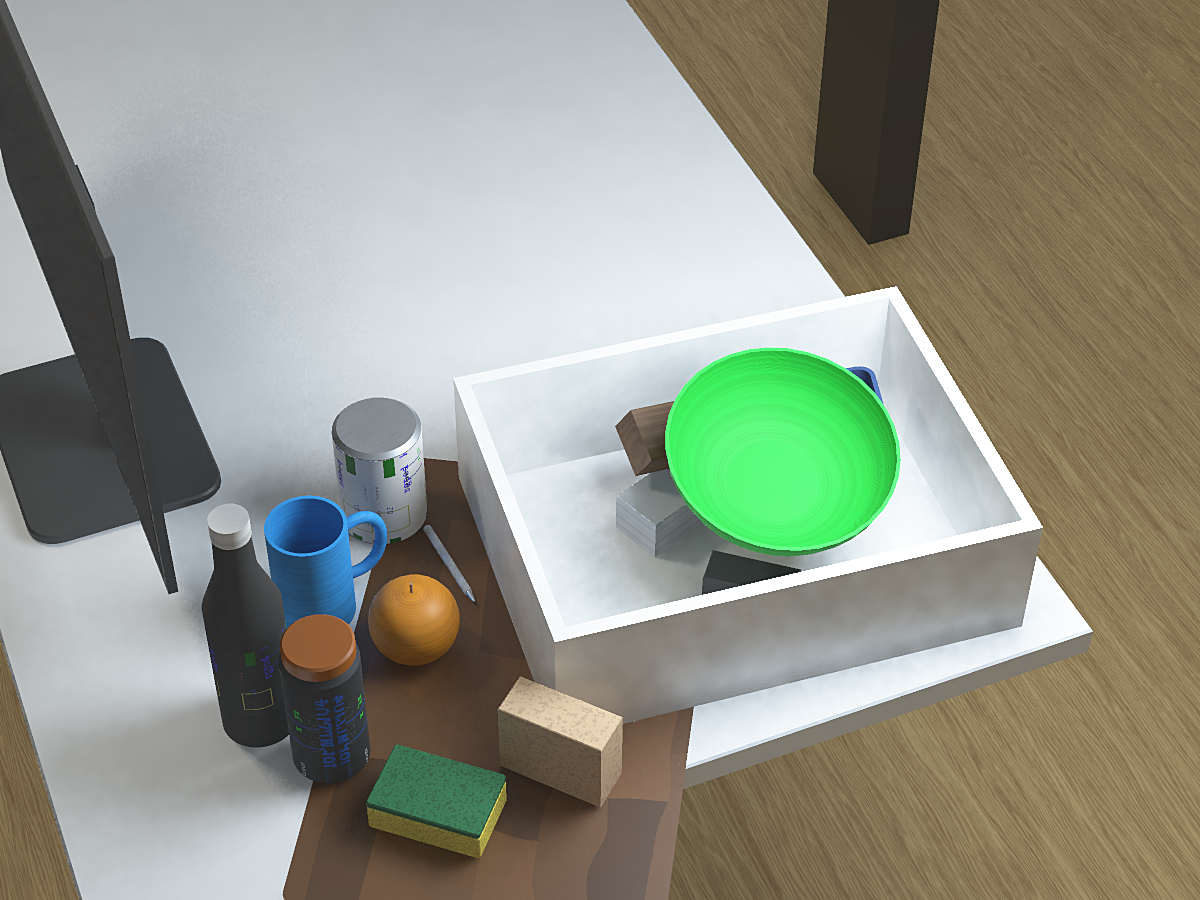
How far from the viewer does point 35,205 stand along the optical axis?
75.67 inches

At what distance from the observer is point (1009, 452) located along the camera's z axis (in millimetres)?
3043

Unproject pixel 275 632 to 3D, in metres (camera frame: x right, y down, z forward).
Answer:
(-0.243, 0.137, 1.714)

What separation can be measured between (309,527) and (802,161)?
177.6 cm

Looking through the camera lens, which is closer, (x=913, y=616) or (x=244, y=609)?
(x=244, y=609)

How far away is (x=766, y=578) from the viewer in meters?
1.872

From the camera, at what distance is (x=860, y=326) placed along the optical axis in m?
2.002

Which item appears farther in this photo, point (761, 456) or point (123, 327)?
point (761, 456)

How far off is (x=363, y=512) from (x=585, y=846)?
1.085 ft

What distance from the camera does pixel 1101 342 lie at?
3197mm

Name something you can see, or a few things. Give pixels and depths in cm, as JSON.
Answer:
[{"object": "can", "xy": [381, 466], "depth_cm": 187.0}, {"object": "bottle", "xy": [244, 633], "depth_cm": 169.4}]

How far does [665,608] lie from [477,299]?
20.83 inches

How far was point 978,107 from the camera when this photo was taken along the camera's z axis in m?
3.577

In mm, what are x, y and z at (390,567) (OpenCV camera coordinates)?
(-176, 99, 1925)

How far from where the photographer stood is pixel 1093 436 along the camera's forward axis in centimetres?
306.6

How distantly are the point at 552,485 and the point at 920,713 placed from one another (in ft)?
2.965

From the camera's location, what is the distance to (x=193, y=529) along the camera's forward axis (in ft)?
6.413

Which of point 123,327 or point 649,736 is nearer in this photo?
point 123,327
